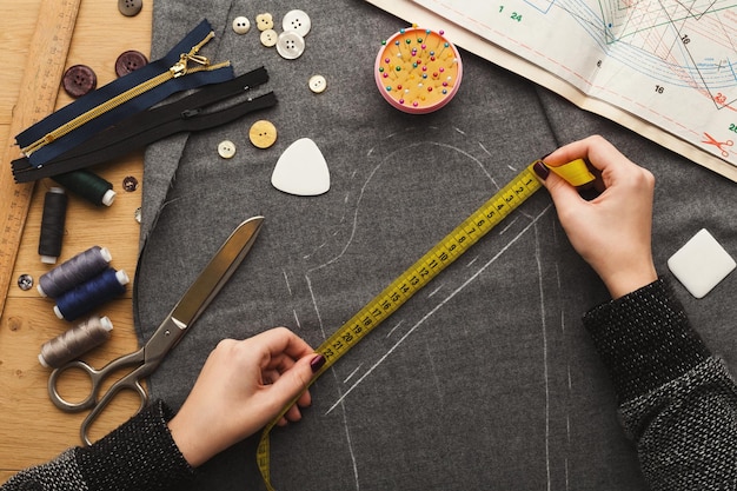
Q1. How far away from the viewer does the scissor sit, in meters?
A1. About 0.800 meters

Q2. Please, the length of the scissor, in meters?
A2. About 0.217 meters

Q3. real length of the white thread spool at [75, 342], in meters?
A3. About 0.065 meters

